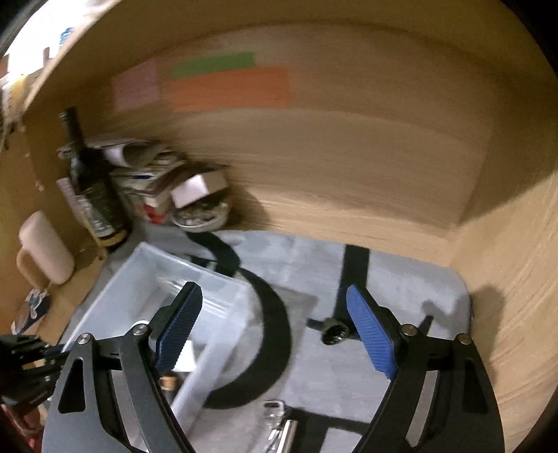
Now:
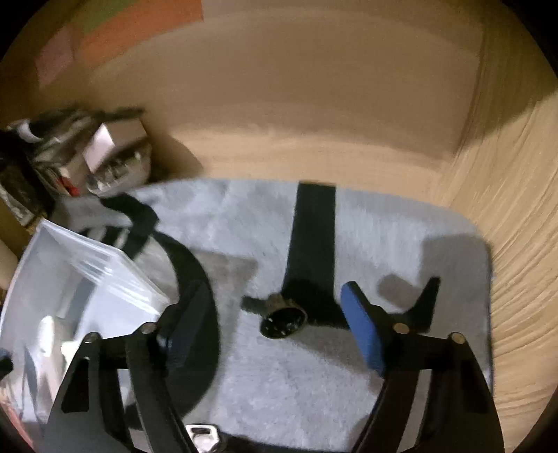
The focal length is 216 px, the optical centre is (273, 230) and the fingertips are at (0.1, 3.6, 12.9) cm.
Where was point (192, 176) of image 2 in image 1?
[264, 227]
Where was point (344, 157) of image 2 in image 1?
[378, 226]
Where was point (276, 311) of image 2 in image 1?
[329, 328]
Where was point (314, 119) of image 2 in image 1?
[361, 196]
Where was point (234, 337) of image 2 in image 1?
[300, 343]
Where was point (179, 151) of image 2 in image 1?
[253, 205]
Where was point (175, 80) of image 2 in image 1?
[261, 150]
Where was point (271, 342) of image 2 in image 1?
[324, 347]
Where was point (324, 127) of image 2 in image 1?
[367, 203]
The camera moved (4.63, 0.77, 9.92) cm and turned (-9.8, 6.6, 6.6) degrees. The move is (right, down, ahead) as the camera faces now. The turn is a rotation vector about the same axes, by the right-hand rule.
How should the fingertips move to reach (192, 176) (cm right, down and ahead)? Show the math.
Same point in image 1: (264, 227)
Lens distortion: too large to triangulate
Depth by eye ~ 30.9 cm
Right of the camera ~ -12.4 cm
Down from the camera ~ -8.4 cm
Offset = (right, down, depth) - fingertips = (-12.4, -8.4, 30.9) - (0.1, 3.6, 12.9) = (-12.5, -12.0, 18.0) cm
Would closing now pinch that exact spot? no
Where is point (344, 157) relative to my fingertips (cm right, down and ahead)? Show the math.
Same point in image 1: (378, 226)
Lens distortion: too large to triangulate
Depth by eye ~ 25.7 cm
Right of the camera ~ 9.2 cm
Down from the camera ~ -9.5 cm
Offset = (right, down, depth) - fingertips = (9.2, -9.5, 25.7) - (0.1, 3.6, 12.9) = (9.1, -13.1, 12.8) cm
Would closing now pinch that exact spot? no
